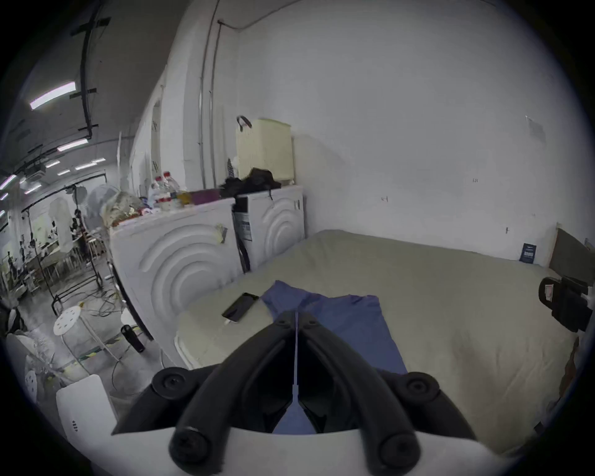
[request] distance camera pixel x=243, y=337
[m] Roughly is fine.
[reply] about 0.43 metres
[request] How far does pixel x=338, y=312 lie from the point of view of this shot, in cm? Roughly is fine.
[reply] about 50 centimetres
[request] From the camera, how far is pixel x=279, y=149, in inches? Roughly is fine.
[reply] about 45 inches
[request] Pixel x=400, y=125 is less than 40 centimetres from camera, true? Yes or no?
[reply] no
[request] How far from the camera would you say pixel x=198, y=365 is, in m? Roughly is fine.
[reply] about 0.35 metres
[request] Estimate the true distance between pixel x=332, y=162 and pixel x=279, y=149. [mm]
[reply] about 400 millimetres
